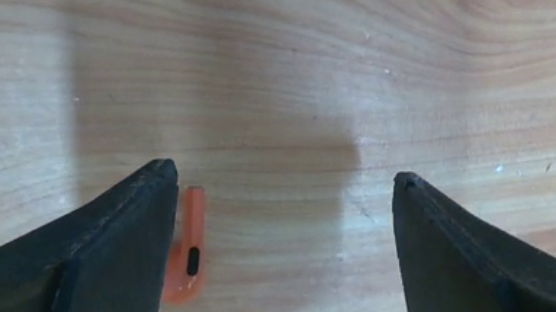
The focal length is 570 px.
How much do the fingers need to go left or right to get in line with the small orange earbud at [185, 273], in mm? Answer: It's 27 mm left.
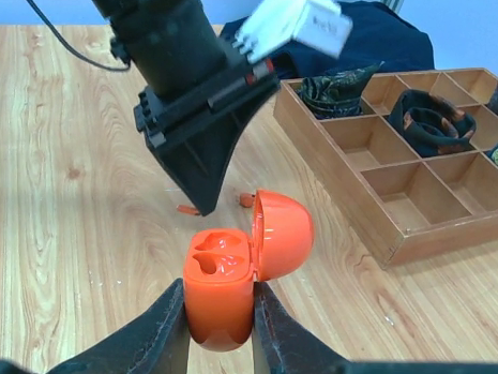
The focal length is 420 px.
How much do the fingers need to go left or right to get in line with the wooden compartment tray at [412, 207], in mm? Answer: It's 196 mm right.
